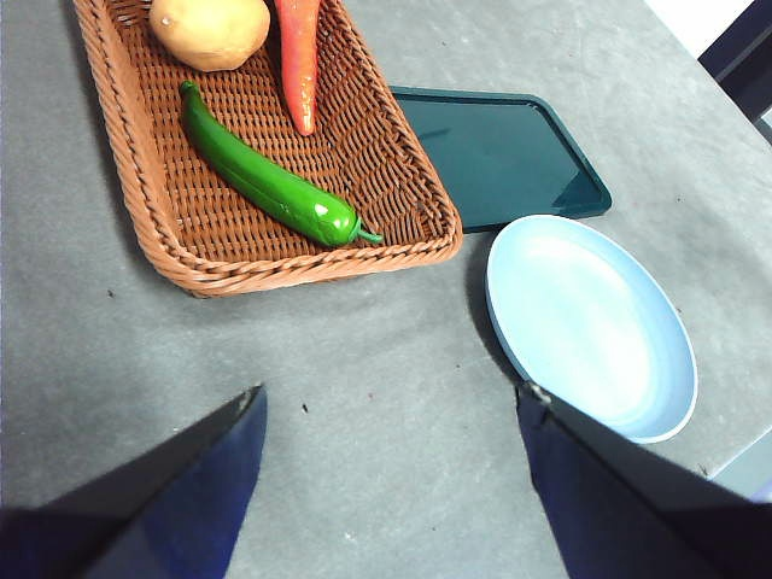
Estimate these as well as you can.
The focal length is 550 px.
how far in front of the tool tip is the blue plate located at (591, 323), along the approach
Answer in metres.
0.314m or so.

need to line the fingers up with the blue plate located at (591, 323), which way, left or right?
Looks like right.

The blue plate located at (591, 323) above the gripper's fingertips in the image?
Yes.

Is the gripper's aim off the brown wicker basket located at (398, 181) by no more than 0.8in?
Yes.

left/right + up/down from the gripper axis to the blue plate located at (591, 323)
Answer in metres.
The sideways and vertical offset from the gripper's axis to the blue plate located at (591, 323) is 0.163m right and 0.115m down.

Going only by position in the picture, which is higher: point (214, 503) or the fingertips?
The fingertips are higher in the picture.

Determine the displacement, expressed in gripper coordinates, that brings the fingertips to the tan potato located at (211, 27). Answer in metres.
In the end effector's own frame, reaching the tan potato located at (211, 27) takes a move of 0.121m left, 0.106m up and 0.292m forward.

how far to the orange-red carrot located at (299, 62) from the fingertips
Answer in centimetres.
34.9cm away.

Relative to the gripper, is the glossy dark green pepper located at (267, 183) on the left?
Yes.

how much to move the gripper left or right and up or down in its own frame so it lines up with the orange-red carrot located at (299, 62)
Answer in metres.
It's 0.071m left and 0.087m up in the gripper's frame.

